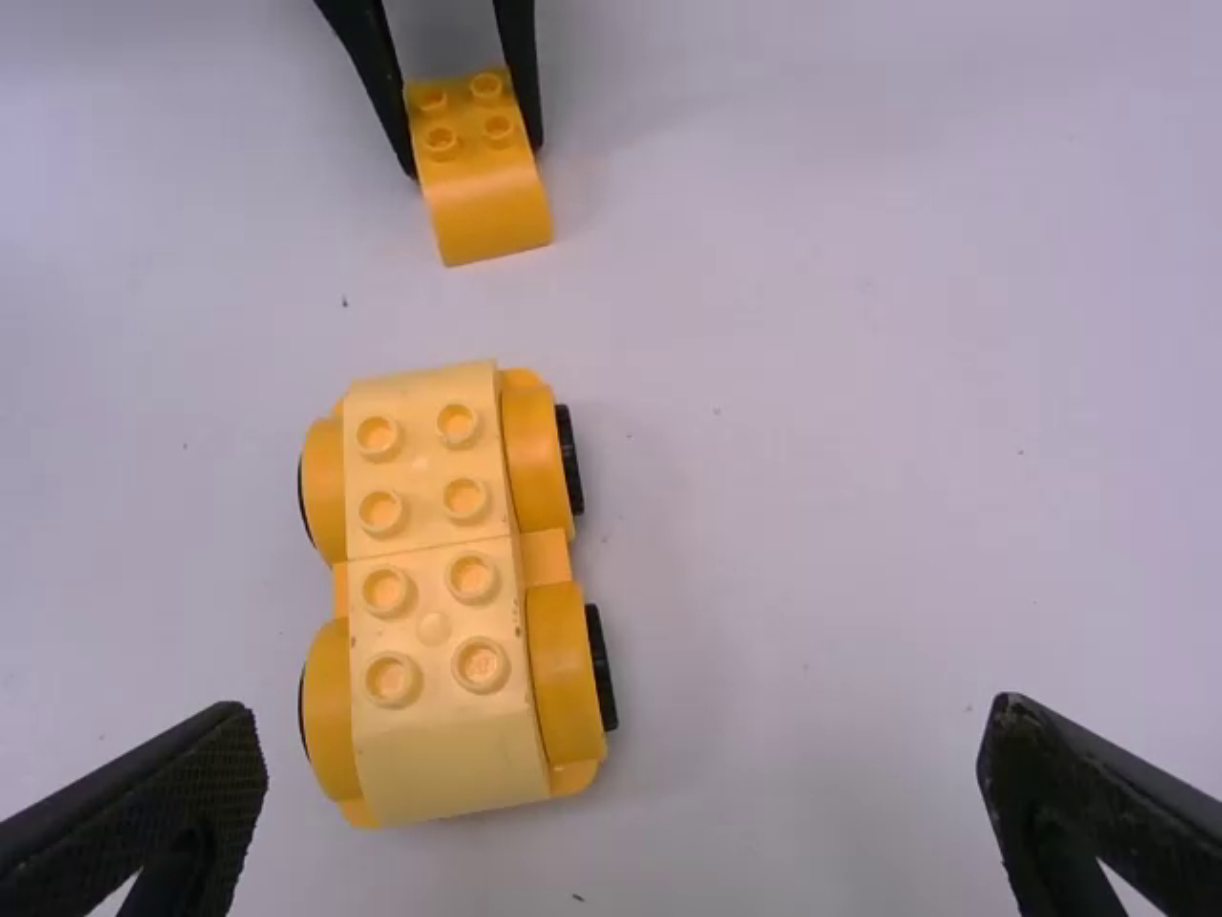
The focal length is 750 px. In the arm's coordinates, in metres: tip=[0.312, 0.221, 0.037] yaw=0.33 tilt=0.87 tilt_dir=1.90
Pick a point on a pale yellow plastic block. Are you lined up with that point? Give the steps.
Pale yellow plastic block: pixel (426, 486)
Going straight down, the gripper lands at: (621, 765)
Error right in the image: about -0.038 m
Error up in the image: about 0.050 m
Image right, in the arm's axes = (cos(yaw), sin(yaw)) = (cos(0.33), sin(0.33)) = (0.946, 0.324)
Image up, in the arm's axes = (-sin(yaw), cos(yaw)) = (-0.324, 0.946)
Move = error right * image right + error up * image up = -0.038 * (0.946, 0.324) + 0.050 * (-0.324, 0.946) = (-0.052, 0.035) m
New position = tip + move = (0.312, 0.221) + (-0.052, 0.035) = (0.260, 0.256) m
Distance to move = sqrt((-0.052)^2 + 0.035^2) = 0.063 m
Lined up (within 0.02 m)? 0.063 >= 0.02, so no
